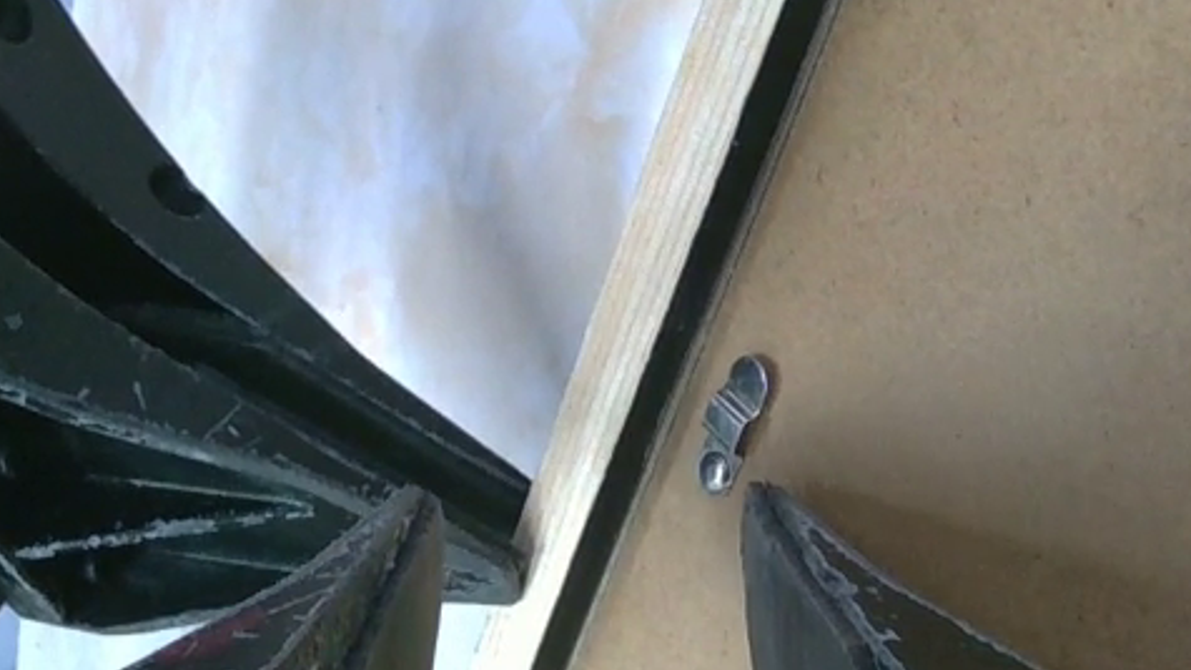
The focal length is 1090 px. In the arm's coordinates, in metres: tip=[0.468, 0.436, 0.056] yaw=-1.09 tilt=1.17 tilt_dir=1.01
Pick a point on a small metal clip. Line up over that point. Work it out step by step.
Small metal clip: at (735, 410)
Spot straight below the gripper: (698, 498)
Gap right in the image ≈ 0.008 m
Gap up in the image ≈ 0.014 m
Image right, in the arm's axes = (cos(yaw), sin(yaw)) = (cos(-1.09), sin(-1.09)) = (0.462, -0.887)
Image up, in the arm's axes = (-sin(yaw), cos(yaw)) = (0.887, 0.462)
Move = gap right × image right + gap up × image up = 0.008 × (0.462, -0.887) + 0.014 × (0.887, 0.462) = (0.016, -0.001) m
Goal = tip + move = (0.468, 0.436) + (0.016, -0.001) = (0.484, 0.435) m
Distance to move = √(0.016² + (-0.001)²) = 0.016 m
Already lined up (within 0.02 m)? 0.016 < 0.02, so yes
